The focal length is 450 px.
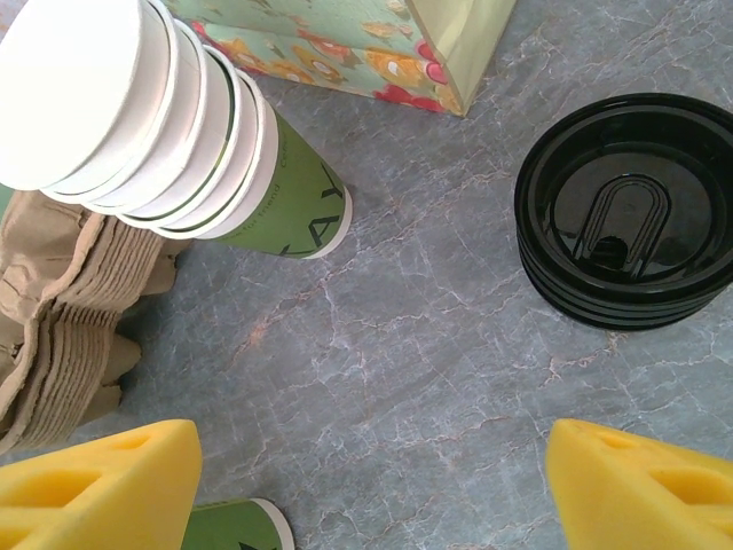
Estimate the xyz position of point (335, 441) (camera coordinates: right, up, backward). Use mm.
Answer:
(-22, -104, -273)

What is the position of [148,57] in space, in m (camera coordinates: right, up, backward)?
(-0.072, 0.069, -0.144)

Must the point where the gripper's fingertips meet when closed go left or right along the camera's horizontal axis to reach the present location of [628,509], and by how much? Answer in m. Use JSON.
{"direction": "right", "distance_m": 0.038}

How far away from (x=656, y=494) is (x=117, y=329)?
408 mm

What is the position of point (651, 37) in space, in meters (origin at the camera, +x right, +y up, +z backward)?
(0.150, 0.126, -0.238)

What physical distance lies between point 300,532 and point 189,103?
0.810 ft

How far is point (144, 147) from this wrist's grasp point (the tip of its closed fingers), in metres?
0.124

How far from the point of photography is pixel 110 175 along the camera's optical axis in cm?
15.5

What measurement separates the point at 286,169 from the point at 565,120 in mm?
128

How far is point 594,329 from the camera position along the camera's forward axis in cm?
22.3

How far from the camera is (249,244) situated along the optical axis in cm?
24.1

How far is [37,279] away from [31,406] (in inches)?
3.14

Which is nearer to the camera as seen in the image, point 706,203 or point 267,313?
point 706,203

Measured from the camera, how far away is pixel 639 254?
180mm

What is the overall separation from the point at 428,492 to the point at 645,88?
0.802 ft

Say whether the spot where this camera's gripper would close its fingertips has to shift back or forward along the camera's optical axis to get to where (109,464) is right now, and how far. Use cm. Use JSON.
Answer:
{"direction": "back", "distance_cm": 2.3}

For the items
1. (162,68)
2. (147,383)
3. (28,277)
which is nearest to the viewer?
(162,68)

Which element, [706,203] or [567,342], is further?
[567,342]

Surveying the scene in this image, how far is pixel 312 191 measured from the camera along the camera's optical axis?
0.244 metres

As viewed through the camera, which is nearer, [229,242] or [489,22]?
[229,242]

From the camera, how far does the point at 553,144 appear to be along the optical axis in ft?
0.625

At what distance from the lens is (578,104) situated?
0.812 ft

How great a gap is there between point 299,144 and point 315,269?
95mm

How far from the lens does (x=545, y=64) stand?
0.260 m

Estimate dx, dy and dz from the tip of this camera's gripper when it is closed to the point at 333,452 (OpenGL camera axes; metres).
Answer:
(-0.023, -0.075, -0.178)

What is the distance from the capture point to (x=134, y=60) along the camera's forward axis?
138mm

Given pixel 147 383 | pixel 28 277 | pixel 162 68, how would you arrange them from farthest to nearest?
pixel 147 383 → pixel 28 277 → pixel 162 68
